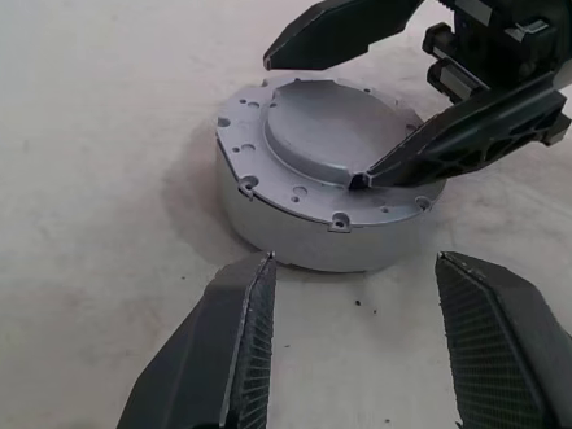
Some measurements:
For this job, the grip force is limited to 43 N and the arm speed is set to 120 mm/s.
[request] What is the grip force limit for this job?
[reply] The grip force is limited to 43 N.
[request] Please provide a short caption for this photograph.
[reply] Robotic grippers around a round grey housing
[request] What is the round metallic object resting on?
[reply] It is resting on a pale, lightly marked flat surface.
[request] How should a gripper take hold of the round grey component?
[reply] It should grip the component firmly by opposite sides of its outer wall and keep it level while lifting.
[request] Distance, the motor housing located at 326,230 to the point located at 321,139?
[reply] 37 millimeters
